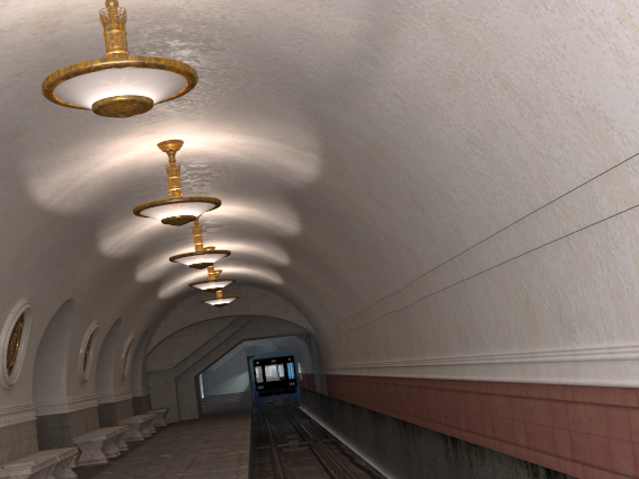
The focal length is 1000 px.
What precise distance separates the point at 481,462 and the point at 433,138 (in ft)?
14.2

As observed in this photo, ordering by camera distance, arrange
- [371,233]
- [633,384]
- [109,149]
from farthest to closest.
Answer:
1. [371,233]
2. [109,149]
3. [633,384]

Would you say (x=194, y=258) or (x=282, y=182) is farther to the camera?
(x=194, y=258)

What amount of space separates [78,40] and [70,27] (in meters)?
0.28

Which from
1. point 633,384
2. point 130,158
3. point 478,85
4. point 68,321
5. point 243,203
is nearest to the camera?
point 633,384

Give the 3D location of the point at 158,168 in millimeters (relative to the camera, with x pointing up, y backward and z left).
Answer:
(893, -12587, 2032)

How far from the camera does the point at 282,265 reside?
73.1ft

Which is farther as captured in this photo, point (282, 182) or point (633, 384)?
point (282, 182)

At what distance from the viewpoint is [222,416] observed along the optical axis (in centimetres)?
3160

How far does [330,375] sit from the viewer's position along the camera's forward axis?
29.0m

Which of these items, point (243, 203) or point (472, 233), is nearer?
point (472, 233)

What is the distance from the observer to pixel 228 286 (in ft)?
99.8

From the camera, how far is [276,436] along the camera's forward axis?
35.0 metres

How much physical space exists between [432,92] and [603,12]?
253cm

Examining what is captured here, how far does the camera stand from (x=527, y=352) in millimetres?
8053

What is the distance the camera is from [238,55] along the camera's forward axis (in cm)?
831

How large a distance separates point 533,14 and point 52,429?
46.6ft

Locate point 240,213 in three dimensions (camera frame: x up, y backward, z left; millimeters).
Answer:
(426, -16552, 1308)

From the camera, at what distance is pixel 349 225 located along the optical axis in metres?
13.4

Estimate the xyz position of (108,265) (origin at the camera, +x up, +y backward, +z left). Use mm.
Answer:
(-446, -17127, 3645)

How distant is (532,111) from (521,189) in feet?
3.44

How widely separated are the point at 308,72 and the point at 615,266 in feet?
11.0

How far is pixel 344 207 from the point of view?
12.6m
